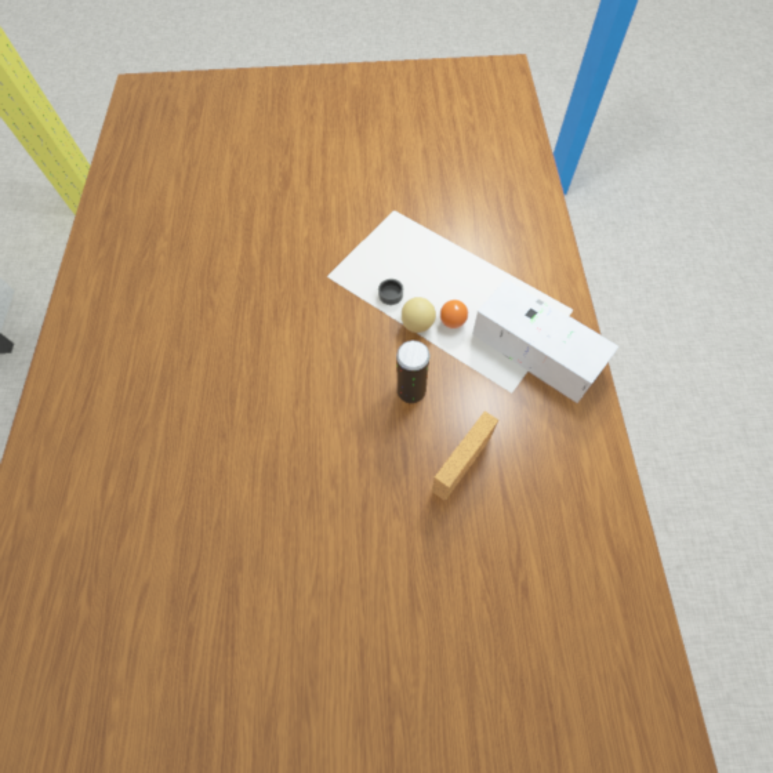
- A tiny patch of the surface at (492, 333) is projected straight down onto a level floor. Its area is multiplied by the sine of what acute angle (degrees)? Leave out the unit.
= 0
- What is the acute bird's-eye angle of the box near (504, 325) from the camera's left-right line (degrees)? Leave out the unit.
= 40
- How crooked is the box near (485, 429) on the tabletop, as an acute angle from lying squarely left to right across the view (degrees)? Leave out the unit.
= 52
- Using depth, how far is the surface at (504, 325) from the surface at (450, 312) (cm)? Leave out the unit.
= 10.4
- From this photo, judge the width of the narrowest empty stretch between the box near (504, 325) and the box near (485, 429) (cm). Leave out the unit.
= 15.0
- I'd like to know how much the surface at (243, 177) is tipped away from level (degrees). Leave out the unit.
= 0
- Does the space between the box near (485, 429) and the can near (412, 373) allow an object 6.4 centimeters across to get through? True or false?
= True
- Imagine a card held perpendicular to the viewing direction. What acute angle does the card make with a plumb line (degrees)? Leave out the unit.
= 63
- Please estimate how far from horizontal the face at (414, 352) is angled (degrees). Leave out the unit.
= 0
